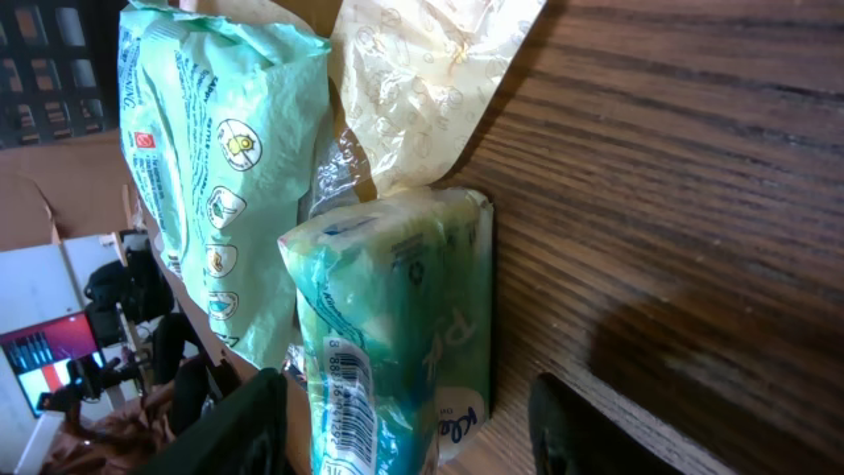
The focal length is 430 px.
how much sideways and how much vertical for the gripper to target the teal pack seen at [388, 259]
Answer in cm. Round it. left by 1 cm, up by 3 cm
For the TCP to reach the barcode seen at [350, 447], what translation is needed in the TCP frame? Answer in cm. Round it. left by 2 cm, down by 2 cm, back by 0 cm
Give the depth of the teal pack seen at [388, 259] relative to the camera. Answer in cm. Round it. 9 cm
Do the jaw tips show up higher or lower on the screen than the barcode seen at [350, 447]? higher
